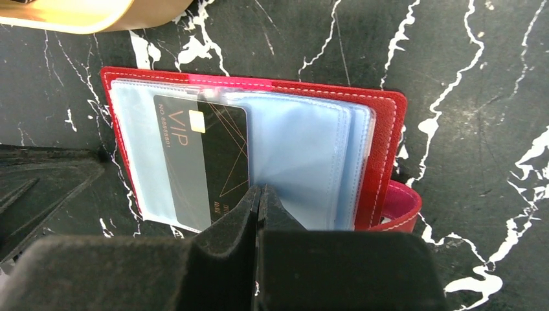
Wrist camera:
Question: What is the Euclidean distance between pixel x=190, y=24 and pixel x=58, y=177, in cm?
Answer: 12.6

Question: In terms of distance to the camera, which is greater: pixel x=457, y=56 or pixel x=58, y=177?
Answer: pixel x=58, y=177

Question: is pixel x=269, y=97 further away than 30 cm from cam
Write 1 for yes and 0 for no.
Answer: 0

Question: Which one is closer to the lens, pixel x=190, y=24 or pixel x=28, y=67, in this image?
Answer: pixel x=190, y=24

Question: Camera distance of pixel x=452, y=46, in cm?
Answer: 10.1

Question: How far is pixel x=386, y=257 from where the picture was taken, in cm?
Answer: 3.2

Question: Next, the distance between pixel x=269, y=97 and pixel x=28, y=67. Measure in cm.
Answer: 16.7

